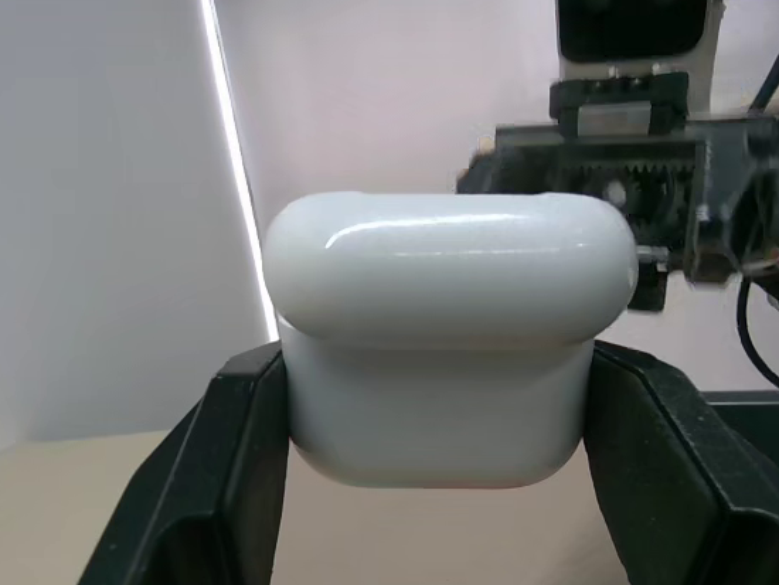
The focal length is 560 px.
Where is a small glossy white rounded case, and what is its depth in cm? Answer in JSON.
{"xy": [442, 316], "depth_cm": 7.4}
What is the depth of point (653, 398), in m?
0.07
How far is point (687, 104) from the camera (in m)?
0.15
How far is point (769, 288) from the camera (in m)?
0.26
